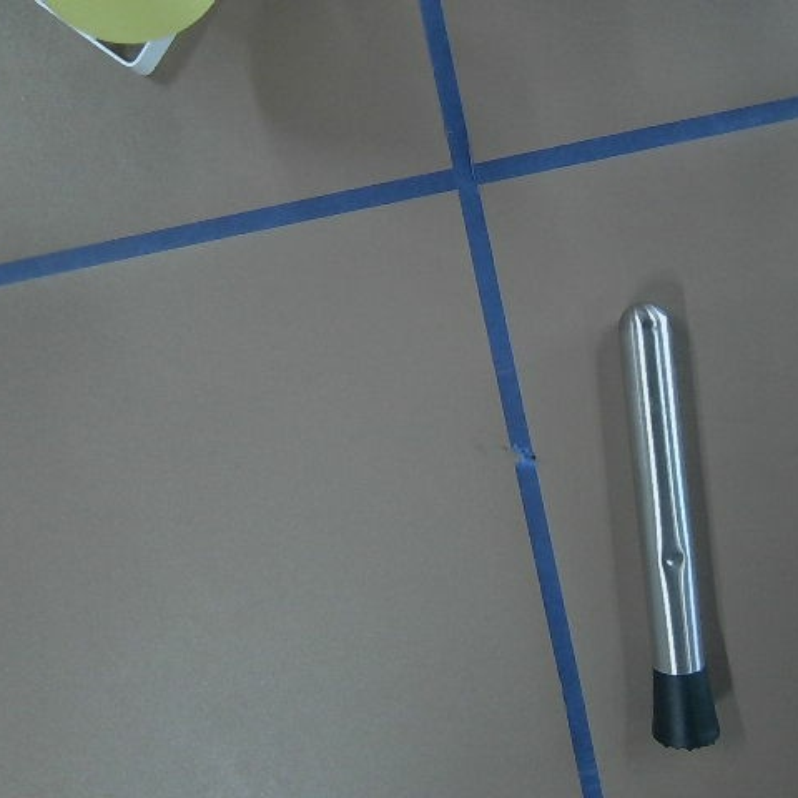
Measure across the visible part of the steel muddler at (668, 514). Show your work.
True size ≈ 21.2 cm
Edges: (652, 305), (687, 748)
Size in the image = √((687 - 652)² + (748 - 305)²) = 444 px
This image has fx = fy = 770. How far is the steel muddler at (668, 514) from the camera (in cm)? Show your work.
Depth = focal length · true size / size in the image = 770 · 21.2 / 444 = 36.8 cm
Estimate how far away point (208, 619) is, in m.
0.384
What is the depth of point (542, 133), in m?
0.360
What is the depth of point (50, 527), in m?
0.378
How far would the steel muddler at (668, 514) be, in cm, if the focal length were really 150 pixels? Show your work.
Depth = focal length · true size / size in the image = 150 · 21.2 / 444 = 7.2 cm
